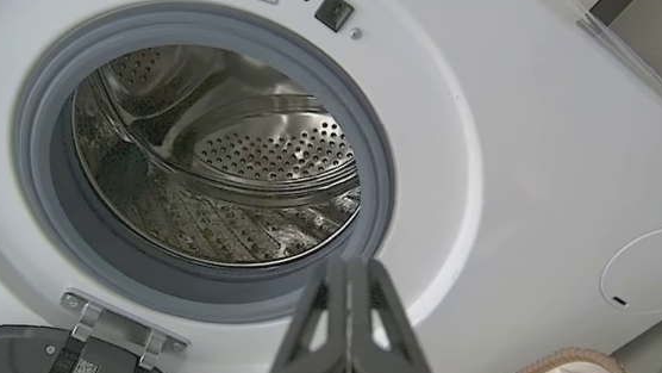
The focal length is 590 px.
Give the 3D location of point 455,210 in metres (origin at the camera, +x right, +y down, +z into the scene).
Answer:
(0.112, 0.022, 0.534)

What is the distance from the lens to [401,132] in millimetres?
497

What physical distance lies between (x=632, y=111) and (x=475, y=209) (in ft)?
0.48

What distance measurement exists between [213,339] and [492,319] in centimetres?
30.5

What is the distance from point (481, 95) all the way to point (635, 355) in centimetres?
38.2

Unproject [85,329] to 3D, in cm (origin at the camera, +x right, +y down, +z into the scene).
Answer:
(-25.8, 15.0, 60.8)

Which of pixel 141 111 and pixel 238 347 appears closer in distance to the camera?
pixel 238 347

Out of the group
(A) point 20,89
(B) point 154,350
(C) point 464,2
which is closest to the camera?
(C) point 464,2

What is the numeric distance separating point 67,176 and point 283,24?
0.28 meters

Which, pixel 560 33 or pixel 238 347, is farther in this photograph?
pixel 238 347

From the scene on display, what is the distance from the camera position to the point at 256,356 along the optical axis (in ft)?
2.17

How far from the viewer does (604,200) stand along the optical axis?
507 millimetres

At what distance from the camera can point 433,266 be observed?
57.1 centimetres

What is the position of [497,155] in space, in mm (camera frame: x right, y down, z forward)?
(135, -25, 484)

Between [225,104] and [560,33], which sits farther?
[225,104]

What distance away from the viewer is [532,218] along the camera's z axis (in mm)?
518

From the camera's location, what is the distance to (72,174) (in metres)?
0.59

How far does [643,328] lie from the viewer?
59.7 centimetres

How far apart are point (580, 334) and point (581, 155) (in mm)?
223

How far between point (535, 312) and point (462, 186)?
169 mm

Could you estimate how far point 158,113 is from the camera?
0.91 meters

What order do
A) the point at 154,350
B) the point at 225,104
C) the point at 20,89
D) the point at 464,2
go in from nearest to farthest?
the point at 464,2, the point at 20,89, the point at 154,350, the point at 225,104

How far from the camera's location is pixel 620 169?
490 mm
